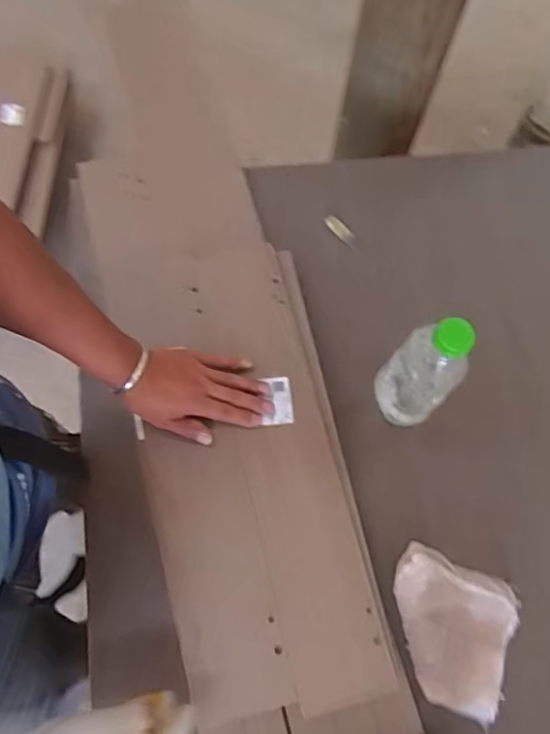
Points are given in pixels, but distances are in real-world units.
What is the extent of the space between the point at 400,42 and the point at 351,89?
0.13 m

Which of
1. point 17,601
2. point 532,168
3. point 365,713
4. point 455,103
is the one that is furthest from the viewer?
point 455,103

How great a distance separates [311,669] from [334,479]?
0.675 ft

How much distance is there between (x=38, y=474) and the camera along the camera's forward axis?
0.57 meters

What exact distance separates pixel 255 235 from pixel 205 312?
14.3 cm

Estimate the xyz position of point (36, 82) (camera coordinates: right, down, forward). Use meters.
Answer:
(-0.601, -0.714, 1.445)

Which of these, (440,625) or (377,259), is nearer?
(440,625)

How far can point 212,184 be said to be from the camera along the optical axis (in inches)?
31.71

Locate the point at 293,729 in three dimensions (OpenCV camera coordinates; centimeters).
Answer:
(2.1, 40.1, 61.7)

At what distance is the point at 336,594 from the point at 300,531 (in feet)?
0.26

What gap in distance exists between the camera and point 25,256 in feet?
1.56

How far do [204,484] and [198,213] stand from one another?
373 mm

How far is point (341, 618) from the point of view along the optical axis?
61.5 centimetres

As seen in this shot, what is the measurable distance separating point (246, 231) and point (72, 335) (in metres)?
0.33

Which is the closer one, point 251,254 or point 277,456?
point 277,456

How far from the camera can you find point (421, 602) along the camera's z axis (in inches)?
25.84

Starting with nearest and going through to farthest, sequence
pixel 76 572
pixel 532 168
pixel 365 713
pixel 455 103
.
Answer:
1. pixel 365 713
2. pixel 76 572
3. pixel 532 168
4. pixel 455 103

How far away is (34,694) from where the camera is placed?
2.115 feet

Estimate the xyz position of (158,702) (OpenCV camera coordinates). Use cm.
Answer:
(-11.0, 31.6, 52.3)

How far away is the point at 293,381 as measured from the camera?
2.328 ft

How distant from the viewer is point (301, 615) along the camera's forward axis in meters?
0.62

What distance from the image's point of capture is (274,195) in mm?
866

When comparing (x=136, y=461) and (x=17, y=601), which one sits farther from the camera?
(x=136, y=461)
